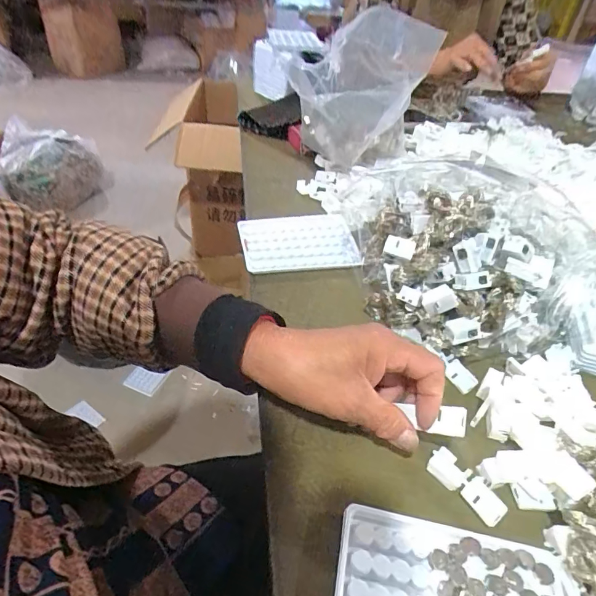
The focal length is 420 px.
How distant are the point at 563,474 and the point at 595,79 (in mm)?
939

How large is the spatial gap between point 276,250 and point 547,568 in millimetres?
351

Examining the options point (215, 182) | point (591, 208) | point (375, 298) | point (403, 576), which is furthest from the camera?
point (215, 182)

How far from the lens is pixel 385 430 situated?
0.921 feet

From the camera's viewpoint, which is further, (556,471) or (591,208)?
(591,208)

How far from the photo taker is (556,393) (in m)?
0.350

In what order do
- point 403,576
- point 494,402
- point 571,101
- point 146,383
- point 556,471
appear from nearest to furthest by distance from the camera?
point 403,576 → point 556,471 → point 494,402 → point 571,101 → point 146,383

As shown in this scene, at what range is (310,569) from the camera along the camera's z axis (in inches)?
10.05

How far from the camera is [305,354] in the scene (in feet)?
0.908

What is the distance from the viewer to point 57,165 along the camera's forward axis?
5.456ft

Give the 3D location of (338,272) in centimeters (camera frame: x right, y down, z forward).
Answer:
(4.4, -2.8, 46.1)

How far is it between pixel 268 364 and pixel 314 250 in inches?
8.97

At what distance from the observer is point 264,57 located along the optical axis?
793 millimetres

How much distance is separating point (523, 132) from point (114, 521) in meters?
0.870

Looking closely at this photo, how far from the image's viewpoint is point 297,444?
0.314 meters

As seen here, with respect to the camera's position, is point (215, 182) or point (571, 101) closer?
point (571, 101)

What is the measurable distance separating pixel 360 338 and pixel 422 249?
16.1 centimetres

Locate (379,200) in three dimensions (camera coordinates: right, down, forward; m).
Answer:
(0.107, -0.128, 0.555)

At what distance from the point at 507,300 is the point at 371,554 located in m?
0.212

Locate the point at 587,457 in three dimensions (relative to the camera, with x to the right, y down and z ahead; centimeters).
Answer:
(20.3, 11.2, 29.8)

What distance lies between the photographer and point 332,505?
0.284 meters

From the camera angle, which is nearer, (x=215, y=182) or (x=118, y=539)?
(x=118, y=539)

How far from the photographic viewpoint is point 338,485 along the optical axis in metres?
0.296
